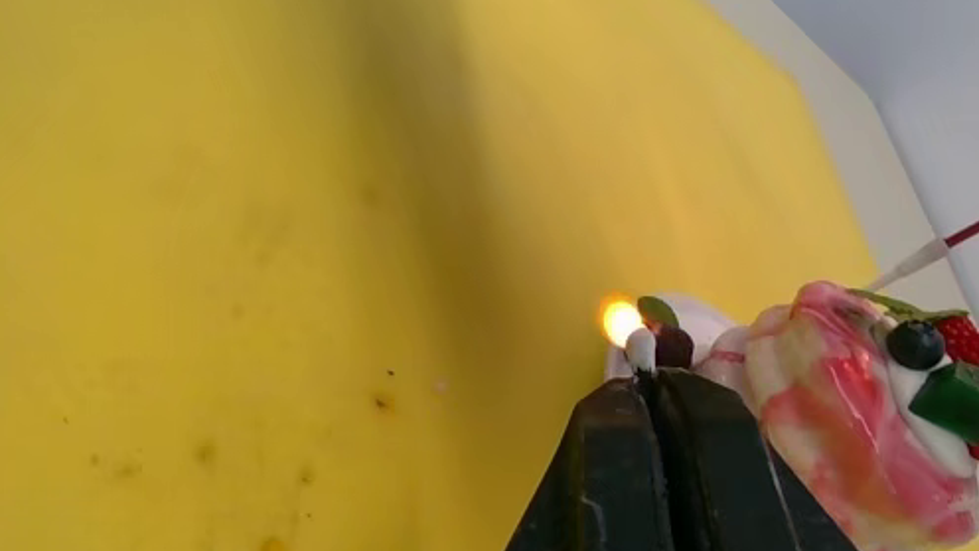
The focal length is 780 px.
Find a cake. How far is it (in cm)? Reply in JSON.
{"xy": [849, 421], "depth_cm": 19.1}
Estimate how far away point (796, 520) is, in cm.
7.0
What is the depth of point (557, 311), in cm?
22.7
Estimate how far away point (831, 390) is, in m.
0.194
